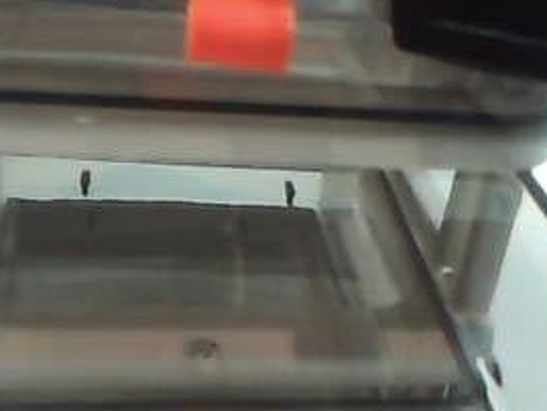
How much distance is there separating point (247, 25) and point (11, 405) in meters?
0.092

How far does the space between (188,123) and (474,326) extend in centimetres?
8.0

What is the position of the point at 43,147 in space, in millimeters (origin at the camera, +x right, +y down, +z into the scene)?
(-36, -9, 150)

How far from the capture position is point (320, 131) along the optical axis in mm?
157

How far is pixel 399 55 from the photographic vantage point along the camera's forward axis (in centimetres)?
15.6

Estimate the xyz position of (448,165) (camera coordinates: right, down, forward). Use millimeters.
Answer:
(31, -7, 162)

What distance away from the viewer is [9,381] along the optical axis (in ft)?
0.597

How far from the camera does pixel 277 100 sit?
6.09 inches

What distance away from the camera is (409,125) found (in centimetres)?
15.9

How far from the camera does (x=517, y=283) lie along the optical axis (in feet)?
0.655

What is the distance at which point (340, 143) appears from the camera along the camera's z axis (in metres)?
0.157

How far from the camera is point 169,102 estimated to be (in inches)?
5.95

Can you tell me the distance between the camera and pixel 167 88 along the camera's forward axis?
0.151m

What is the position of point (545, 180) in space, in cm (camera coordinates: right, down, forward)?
(12.5, -1.1, 42.3)
